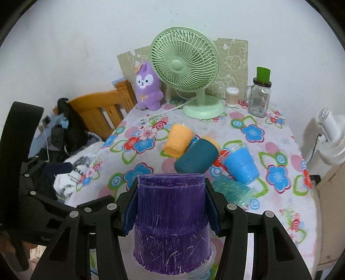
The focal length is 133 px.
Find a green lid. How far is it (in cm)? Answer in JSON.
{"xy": [263, 74], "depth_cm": 31.3}
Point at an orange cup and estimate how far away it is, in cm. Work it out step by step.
Position in the image: (179, 141)
Edges: (168, 156), (185, 126)
Size in pixels = √((185 − 168)² + (156 − 126)²) = 34 px
True size ≈ 9.3 cm
Depth = focal length × true size / size in pixels = 133 × 9.3 / 34 = 36.4 cm
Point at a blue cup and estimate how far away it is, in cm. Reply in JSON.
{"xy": [242, 166], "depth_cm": 24.7}
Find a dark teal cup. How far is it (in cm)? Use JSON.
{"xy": [197, 158], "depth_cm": 28.9}
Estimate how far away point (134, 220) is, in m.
0.083
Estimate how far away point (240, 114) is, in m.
0.451
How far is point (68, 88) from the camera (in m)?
0.709
